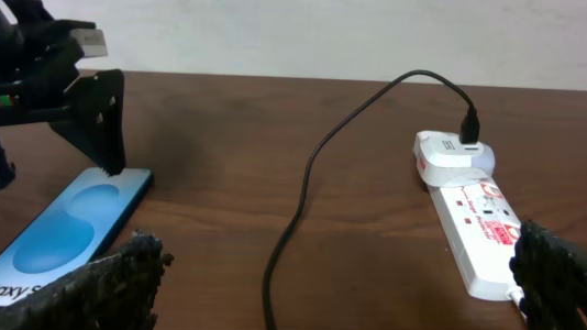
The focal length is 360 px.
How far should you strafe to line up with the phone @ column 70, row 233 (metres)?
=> 0.21 left
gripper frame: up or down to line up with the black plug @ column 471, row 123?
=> down
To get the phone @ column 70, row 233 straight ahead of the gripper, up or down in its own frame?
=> down
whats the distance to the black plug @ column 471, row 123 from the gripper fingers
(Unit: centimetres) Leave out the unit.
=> 28
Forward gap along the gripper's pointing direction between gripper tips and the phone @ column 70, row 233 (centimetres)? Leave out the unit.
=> 16
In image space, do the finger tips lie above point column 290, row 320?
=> yes
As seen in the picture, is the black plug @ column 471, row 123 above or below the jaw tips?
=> above
